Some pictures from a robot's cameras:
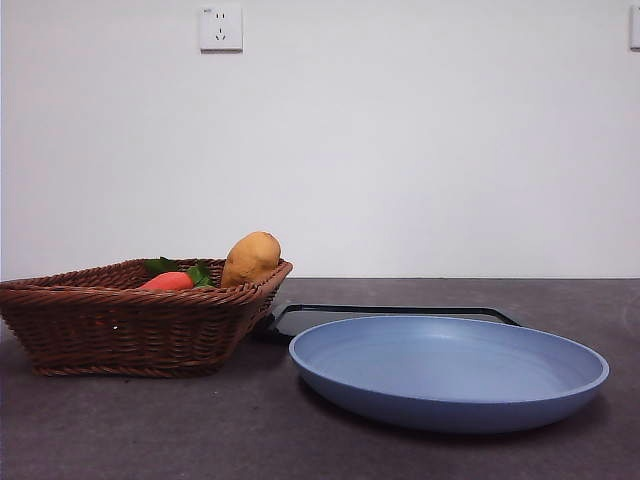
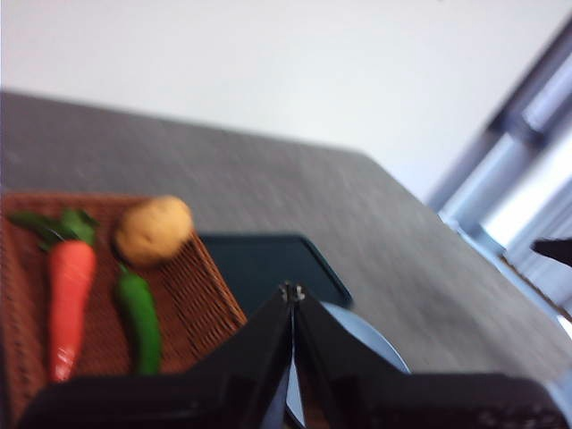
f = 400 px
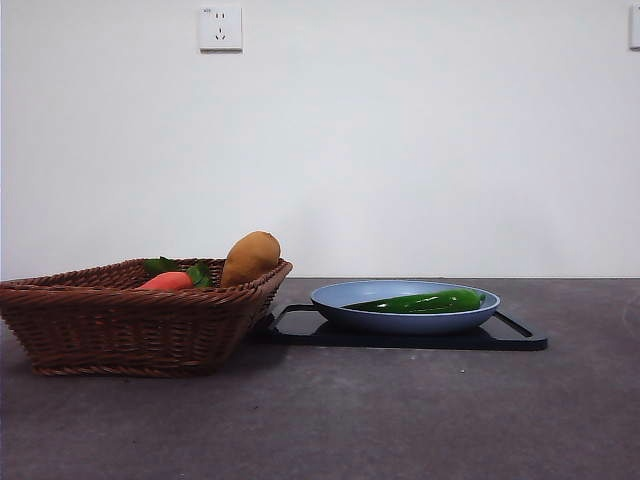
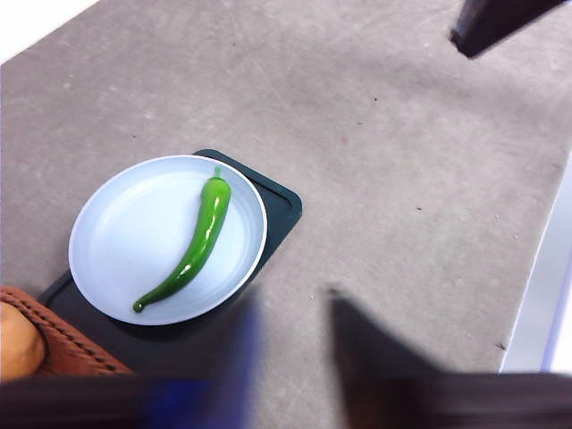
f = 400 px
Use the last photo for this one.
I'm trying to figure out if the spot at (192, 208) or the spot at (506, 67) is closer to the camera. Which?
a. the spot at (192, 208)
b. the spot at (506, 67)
a
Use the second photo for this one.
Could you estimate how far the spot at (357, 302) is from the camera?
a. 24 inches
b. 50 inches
a
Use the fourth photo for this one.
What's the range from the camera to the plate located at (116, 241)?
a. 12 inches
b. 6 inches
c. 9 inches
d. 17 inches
d
